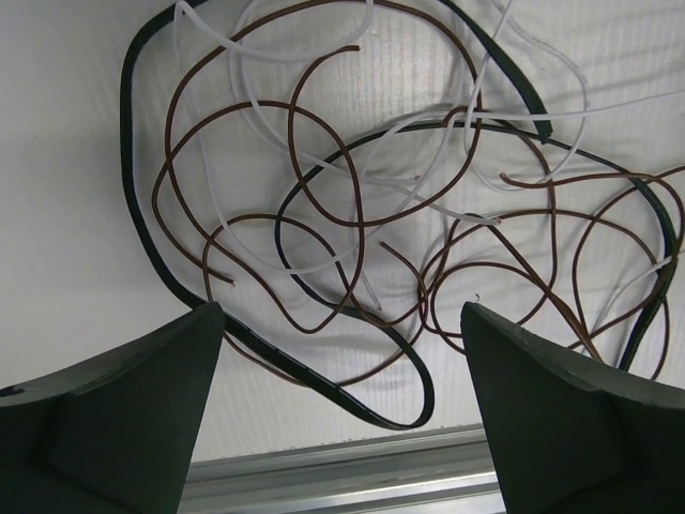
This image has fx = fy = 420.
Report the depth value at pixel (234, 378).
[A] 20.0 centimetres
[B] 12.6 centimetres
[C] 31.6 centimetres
A
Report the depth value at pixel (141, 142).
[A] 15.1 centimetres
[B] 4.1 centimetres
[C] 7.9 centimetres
A
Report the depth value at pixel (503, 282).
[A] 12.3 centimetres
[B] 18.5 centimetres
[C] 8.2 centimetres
B
